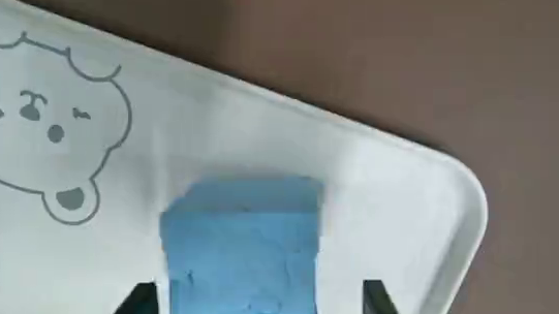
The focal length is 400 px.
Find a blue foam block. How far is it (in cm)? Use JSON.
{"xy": [239, 237], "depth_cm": 14.6}
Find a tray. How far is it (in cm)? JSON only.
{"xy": [85, 128], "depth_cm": 20.0}
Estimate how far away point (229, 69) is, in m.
0.193
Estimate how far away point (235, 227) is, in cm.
14.6
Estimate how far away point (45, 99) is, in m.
0.198
